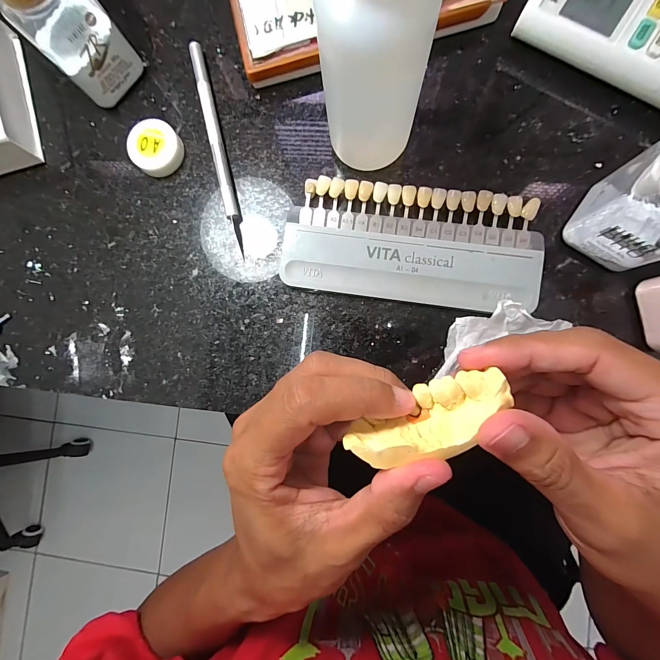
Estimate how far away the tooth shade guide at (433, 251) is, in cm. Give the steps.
Opposite edges: (285, 227), (544, 259)
Actual size across the line of sight ≈ 15.4 cm
Apparent size = √((544 − 285)² + (259 − 227)²) = 261 px
Focal length ≈ 320 px
Distance = focal length × actual size / apparent size = 320 × 15.4 / 261 = 18.9 cm
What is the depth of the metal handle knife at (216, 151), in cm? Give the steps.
Opposite edges: (193, 41), (243, 260)
Actual size across the line of sight ≈ 14.1 cm
Apparent size = √((243 − 193)² + (260 − 41)²) = 225 px
Distance = focal length × actual size / apparent size = 320 × 14.1 / 225 = 20.1 cm
